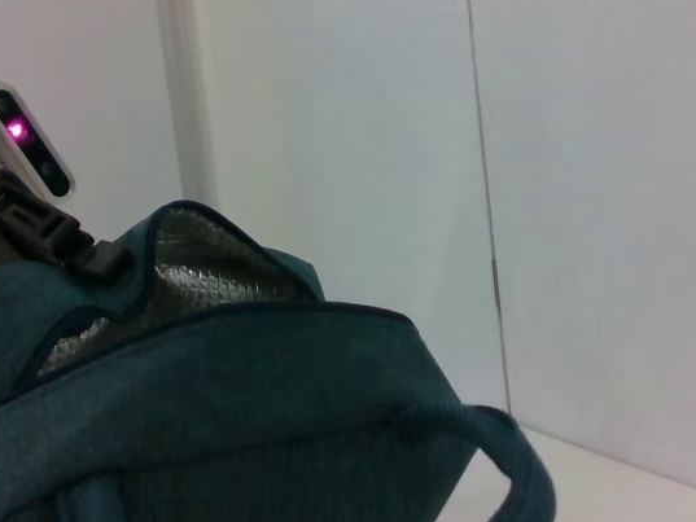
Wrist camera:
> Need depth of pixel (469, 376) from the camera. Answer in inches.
About 29.6 inches
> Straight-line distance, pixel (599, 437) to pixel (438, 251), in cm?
About 20.7 centimeters
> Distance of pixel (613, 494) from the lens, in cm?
About 57.7 centimeters
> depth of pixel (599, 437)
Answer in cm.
About 63.4 centimeters
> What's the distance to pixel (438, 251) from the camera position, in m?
About 0.711 meters
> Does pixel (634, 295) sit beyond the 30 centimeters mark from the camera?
Yep
